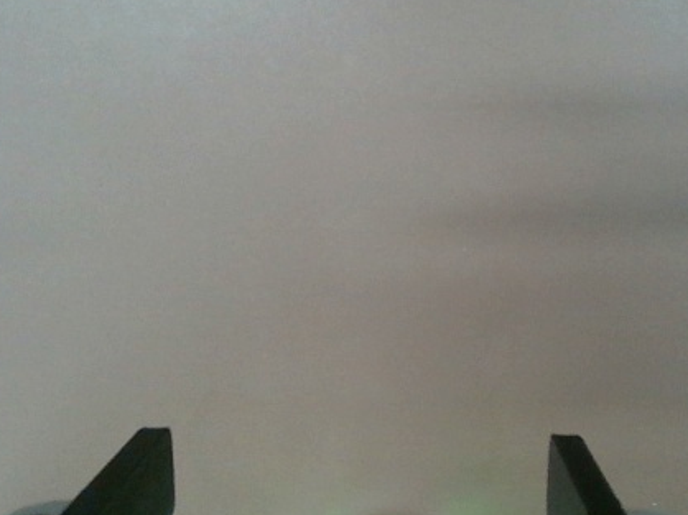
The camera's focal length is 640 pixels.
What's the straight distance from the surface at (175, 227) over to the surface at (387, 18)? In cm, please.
28.9
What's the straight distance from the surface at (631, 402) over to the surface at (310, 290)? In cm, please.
36.7
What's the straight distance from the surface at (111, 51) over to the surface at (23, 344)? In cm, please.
32.6
